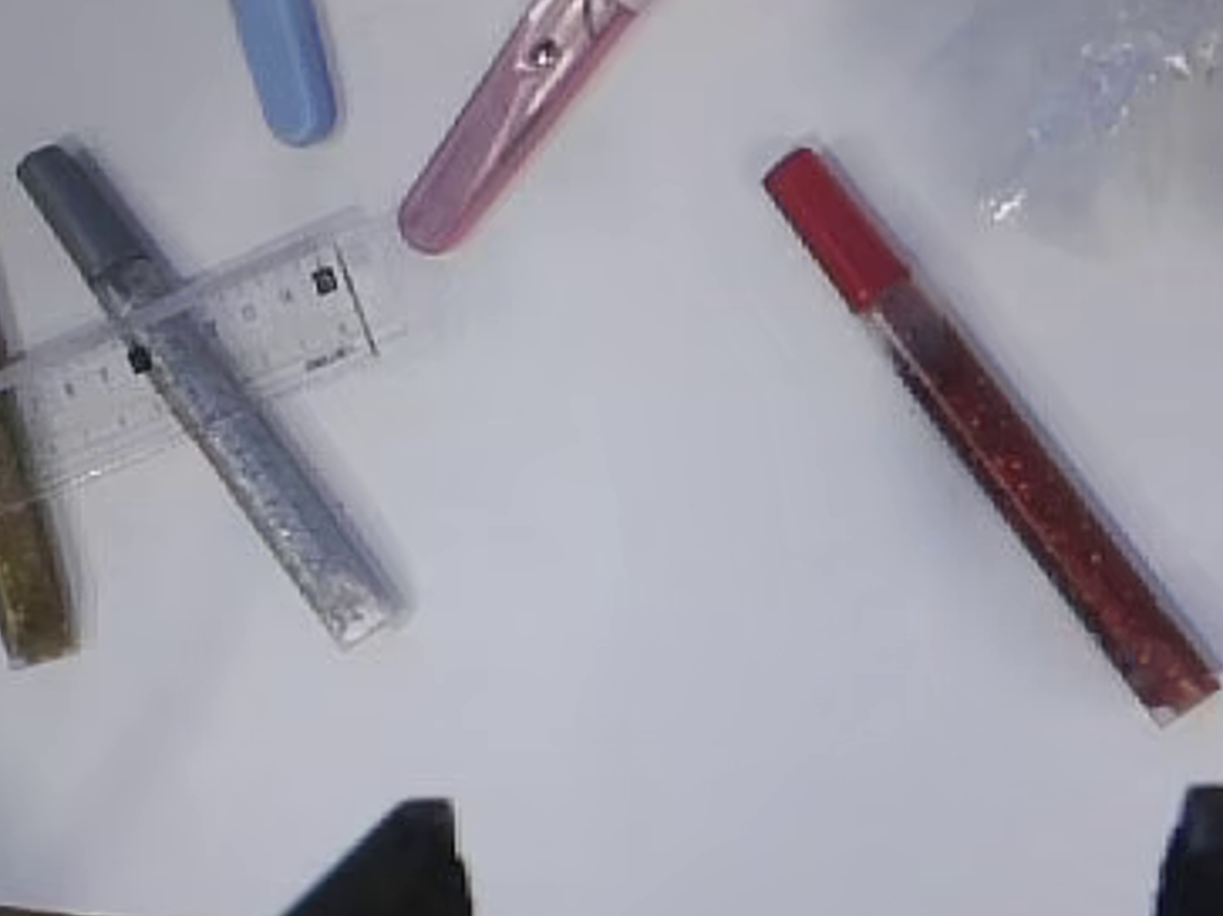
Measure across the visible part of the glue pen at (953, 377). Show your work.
Physical size ≈ 13.0 cm
Edge pixels: (790, 157), (1197, 706)
Size in pixels = sqrt((1197 - 790)^2 + (706 - 157)^2) = 683 px
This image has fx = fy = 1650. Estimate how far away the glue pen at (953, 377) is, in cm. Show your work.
Distance from the camera = focal length * physical size / size in pixels = 1650 * 13.0 / 683 = 31.4 cm
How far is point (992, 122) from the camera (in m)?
0.317
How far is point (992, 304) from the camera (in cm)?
32.1
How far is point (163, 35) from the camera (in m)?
0.368
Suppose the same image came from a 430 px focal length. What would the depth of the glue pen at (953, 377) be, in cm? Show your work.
Distance from the camera = focal length * physical size / size in pixels = 430 * 13.0 / 683 = 8.2 cm
